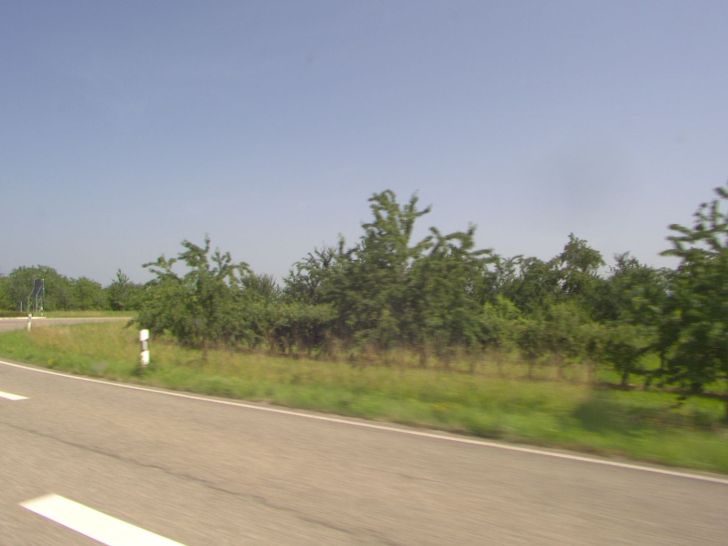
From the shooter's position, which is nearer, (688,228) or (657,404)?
(688,228)

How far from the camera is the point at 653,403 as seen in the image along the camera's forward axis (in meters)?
17.7

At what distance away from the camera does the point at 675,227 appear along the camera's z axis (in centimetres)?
1460

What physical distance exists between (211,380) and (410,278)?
33.0ft

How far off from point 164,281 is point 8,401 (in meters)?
15.6

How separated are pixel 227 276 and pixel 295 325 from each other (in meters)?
5.87

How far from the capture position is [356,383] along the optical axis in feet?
30.1

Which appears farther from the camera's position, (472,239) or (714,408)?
(714,408)

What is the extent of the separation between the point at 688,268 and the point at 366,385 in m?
11.6

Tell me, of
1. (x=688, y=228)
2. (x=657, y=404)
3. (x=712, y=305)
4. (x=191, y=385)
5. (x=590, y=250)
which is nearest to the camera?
(x=191, y=385)

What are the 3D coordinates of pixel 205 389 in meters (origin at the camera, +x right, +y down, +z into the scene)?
(-2.82, 1.99, 8.96)

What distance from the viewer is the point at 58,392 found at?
8.69 m

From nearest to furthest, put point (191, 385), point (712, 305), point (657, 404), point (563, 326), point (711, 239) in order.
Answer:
point (191, 385)
point (712, 305)
point (711, 239)
point (657, 404)
point (563, 326)

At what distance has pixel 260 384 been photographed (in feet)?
29.6

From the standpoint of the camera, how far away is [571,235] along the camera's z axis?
44.0 metres

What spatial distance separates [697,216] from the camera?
14.3m

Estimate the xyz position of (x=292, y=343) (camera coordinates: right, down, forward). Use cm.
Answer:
(-383, 360, 2690)

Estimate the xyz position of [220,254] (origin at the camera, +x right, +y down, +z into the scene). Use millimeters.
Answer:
(-6234, -794, 22012)

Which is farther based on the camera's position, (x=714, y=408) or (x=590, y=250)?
(x=590, y=250)

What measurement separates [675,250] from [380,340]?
9.31 meters

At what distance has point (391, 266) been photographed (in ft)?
56.8

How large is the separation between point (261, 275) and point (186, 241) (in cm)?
2242

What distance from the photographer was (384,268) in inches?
763
